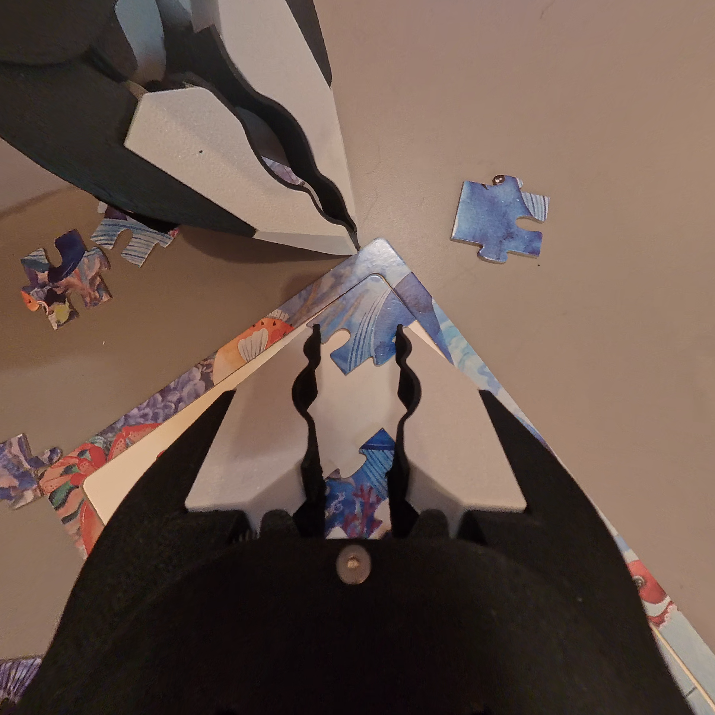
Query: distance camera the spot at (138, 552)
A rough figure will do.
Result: ~5 centimetres
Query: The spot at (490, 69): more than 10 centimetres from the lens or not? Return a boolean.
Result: True
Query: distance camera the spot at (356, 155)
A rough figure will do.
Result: ~17 centimetres
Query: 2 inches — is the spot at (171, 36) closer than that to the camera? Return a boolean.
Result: False
